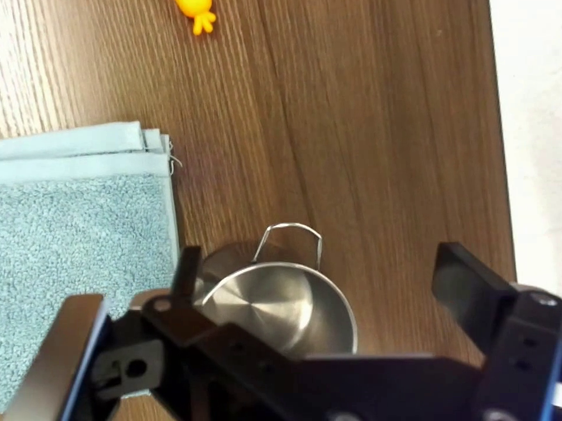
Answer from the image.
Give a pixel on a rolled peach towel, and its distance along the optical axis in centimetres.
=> There isn't a rolled peach towel in this view.
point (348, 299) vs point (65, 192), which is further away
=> point (348, 299)
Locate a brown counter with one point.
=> (387, 146)
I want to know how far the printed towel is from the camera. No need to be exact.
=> I'd need a view that shows the printed towel, and this one doesn't.
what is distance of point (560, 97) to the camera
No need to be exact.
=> 31 cm from the camera.
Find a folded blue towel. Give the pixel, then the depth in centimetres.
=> (23, 245), 24 cm
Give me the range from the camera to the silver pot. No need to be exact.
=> It's roughly 27 cm from the lens.
